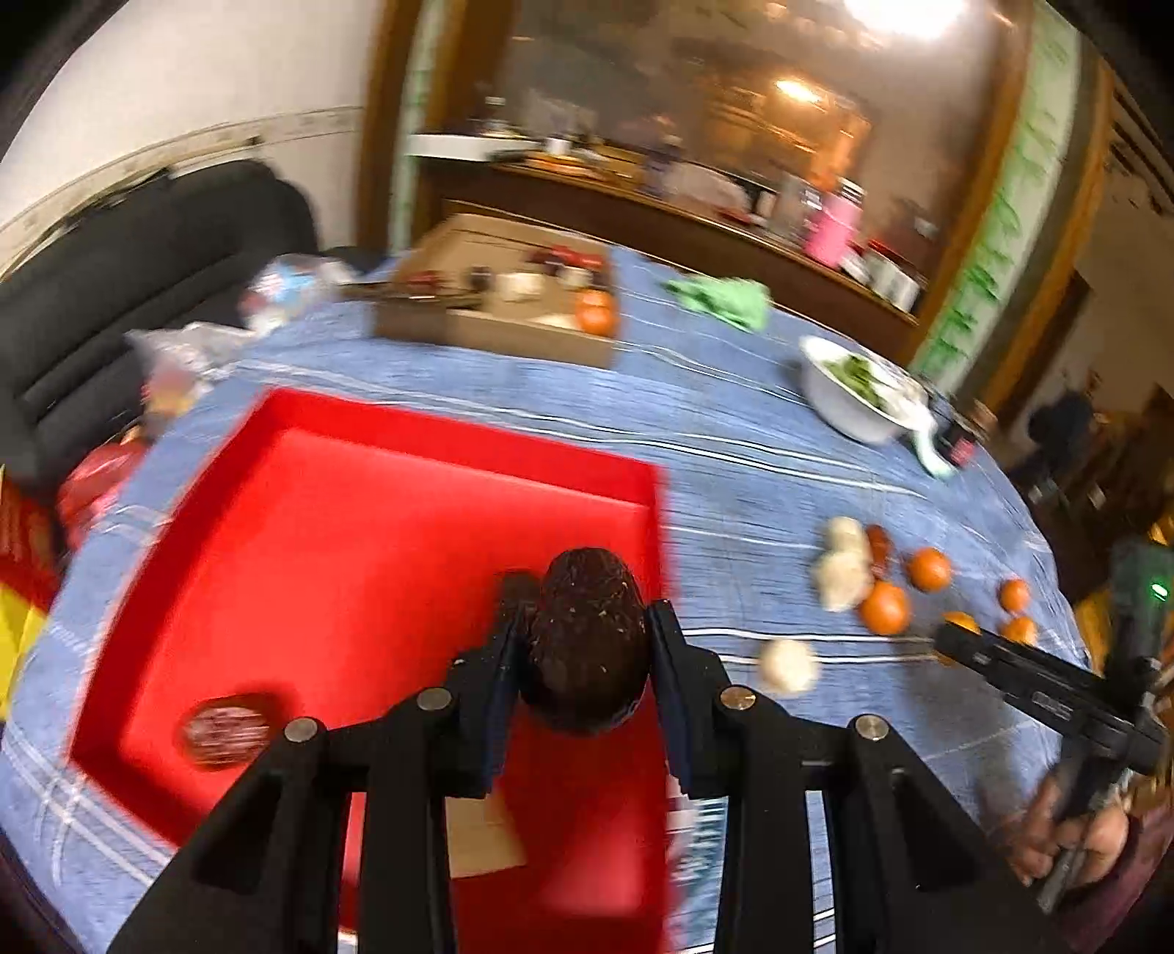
Quick check: width of the dark avocado at <588, 644> (inches)? Return JSON.
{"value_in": 1.2}
The dark avocado at <588, 644> from the red tray at <351, 515>, distance (inches)? Return JSON.
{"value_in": 6.5}
depth check: the red tray at <351, 515> vs the dark avocado at <588, 644>, which is farther
Return JSON.
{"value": "red tray"}
